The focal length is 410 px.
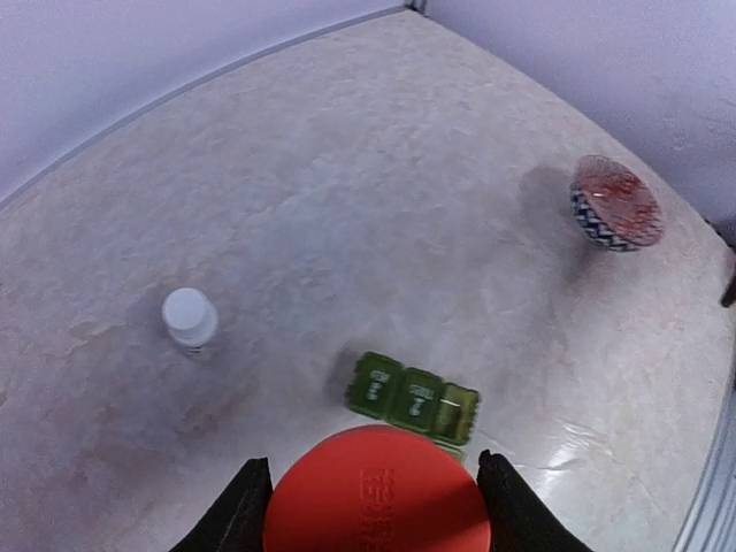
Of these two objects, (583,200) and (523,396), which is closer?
(523,396)

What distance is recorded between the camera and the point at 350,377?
0.28 m

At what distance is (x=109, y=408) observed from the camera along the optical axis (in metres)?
0.24

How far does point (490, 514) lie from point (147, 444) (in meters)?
0.25

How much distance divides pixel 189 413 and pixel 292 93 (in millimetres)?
359

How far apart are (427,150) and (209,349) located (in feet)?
0.97

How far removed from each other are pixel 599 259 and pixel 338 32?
47.0cm

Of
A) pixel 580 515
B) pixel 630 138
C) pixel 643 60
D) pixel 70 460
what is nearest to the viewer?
pixel 70 460

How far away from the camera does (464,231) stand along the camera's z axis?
36.8 centimetres

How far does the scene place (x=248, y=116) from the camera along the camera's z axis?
405 mm

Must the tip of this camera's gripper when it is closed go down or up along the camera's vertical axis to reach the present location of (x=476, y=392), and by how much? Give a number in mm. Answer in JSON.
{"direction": "down", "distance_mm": 30}

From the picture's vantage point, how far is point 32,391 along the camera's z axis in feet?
0.76

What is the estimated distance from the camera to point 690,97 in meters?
0.44

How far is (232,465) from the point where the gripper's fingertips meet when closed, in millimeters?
189

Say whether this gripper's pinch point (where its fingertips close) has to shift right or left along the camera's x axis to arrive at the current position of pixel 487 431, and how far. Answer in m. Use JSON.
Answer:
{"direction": "right", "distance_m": 0.086}

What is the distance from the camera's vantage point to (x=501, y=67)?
0.55m

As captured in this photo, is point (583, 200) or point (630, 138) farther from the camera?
point (630, 138)

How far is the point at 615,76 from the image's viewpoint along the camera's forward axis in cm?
51.3

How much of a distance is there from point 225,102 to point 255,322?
0.886 feet

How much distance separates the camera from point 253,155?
37.7 centimetres

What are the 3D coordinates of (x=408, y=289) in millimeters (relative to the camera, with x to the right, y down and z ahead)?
(32, 10, 328)

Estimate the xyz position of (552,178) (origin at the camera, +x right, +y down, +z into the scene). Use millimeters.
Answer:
(212, -113, 430)

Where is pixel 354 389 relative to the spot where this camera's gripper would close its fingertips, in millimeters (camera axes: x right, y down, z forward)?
(-11, 22, 161)

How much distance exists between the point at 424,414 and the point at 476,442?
5.6 cm

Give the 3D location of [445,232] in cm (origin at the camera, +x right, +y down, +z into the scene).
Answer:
(6.9, -3.9, 36.3)

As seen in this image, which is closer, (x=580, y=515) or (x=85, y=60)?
(x=580, y=515)

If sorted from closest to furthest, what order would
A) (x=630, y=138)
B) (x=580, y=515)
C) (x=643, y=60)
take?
(x=580, y=515), (x=643, y=60), (x=630, y=138)
